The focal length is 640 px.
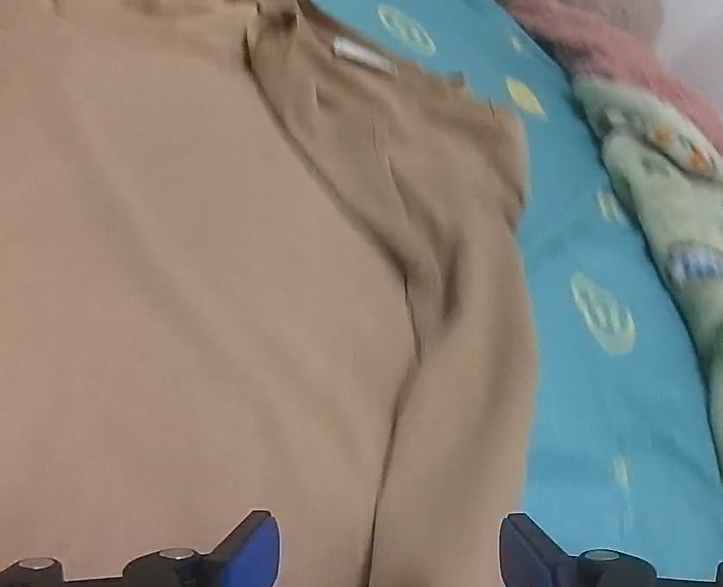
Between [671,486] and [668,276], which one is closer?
[671,486]

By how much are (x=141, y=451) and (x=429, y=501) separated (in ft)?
0.40

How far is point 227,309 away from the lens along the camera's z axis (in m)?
0.28

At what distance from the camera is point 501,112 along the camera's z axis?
49.6 centimetres

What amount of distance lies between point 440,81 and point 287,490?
1.295 feet

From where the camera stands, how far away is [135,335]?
0.25m

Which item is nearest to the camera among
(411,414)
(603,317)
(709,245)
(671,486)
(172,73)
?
(411,414)

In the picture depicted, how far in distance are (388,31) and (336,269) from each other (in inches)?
14.91

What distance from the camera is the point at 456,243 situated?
37.8 centimetres

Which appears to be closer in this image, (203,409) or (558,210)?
(203,409)

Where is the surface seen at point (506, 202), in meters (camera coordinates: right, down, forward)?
(0.103, -0.066, 0.449)

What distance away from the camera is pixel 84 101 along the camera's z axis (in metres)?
0.31

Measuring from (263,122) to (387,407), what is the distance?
0.639ft

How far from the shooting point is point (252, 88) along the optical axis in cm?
39.4

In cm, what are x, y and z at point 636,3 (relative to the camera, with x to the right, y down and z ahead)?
(50.8, -56.7, 105.2)

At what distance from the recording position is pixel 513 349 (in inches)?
13.31

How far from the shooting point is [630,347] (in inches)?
20.83
